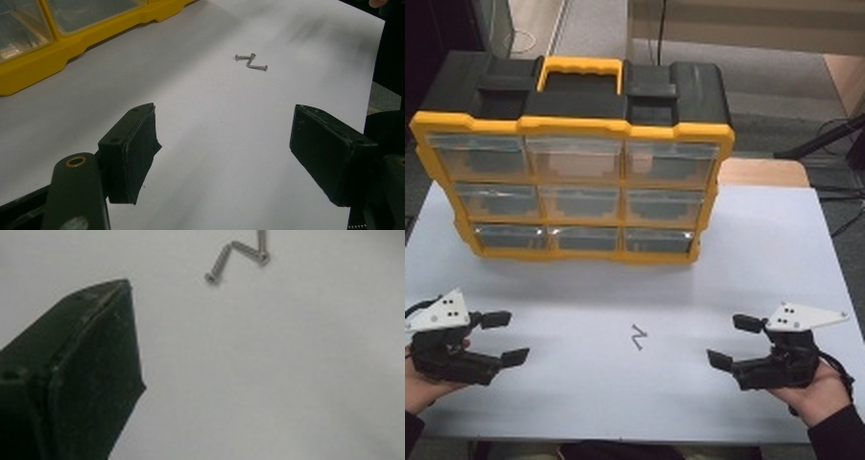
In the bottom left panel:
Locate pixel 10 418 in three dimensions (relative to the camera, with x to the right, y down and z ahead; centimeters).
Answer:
(-2.6, 1.0, 7.4)

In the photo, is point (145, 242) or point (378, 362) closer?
point (378, 362)

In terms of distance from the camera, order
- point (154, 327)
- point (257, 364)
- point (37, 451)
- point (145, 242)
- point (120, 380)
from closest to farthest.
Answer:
1. point (37, 451)
2. point (120, 380)
3. point (257, 364)
4. point (154, 327)
5. point (145, 242)

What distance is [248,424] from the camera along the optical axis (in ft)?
0.599

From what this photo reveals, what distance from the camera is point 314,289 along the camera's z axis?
20.5 centimetres

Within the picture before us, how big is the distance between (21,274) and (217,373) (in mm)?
143

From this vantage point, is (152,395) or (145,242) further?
(145,242)

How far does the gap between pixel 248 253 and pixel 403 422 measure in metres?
0.111

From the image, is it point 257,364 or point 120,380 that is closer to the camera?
point 120,380

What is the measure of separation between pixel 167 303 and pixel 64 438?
0.524 ft

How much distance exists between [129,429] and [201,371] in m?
0.036

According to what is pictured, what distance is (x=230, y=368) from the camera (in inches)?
7.85

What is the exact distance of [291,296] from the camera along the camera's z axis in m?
0.208

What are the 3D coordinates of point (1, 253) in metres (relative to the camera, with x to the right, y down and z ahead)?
(-0.114, -0.053, 0.304)

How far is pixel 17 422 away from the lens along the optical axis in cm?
7.4

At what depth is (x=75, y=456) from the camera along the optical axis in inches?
3.15

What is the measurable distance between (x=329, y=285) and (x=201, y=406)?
0.242 feet

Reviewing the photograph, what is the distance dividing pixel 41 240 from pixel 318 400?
7.76 inches

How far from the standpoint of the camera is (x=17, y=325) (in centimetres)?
26.3

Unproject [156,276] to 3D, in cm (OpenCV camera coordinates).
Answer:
(-2.1, -3.4, 24.6)

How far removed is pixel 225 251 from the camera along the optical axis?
23.6 cm

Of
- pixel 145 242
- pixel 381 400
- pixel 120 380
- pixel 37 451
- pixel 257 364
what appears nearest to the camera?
pixel 37 451

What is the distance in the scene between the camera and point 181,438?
191 millimetres
